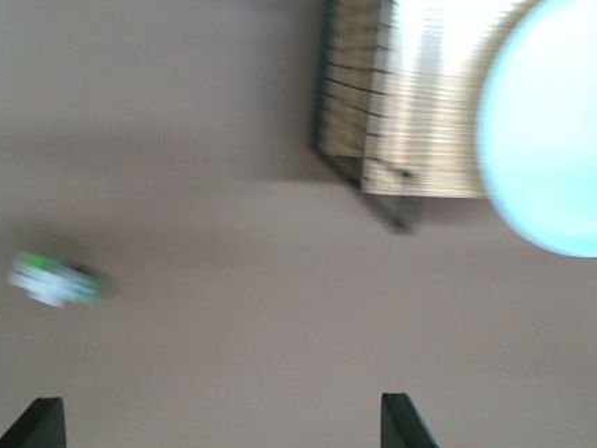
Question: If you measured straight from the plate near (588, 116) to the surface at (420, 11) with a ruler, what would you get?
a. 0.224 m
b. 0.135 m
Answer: b.

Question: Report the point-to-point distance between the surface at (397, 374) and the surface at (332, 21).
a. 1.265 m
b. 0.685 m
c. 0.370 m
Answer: c.

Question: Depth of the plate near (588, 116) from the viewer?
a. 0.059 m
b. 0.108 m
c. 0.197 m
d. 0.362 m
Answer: d.

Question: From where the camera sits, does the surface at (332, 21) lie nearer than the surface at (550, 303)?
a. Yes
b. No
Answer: a.

